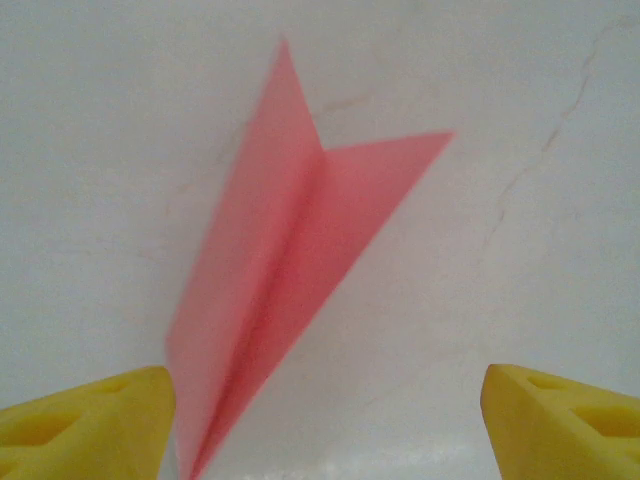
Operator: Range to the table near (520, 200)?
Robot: ~9.4 inches
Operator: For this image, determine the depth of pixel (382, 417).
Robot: ~8.6 inches
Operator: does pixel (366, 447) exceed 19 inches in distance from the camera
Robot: No
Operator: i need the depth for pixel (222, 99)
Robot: ~8.3 inches
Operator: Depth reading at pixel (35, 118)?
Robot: ~7.7 inches
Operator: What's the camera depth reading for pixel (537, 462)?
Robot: ~2.8 inches
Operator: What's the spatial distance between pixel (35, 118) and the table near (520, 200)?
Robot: ~10.7 inches
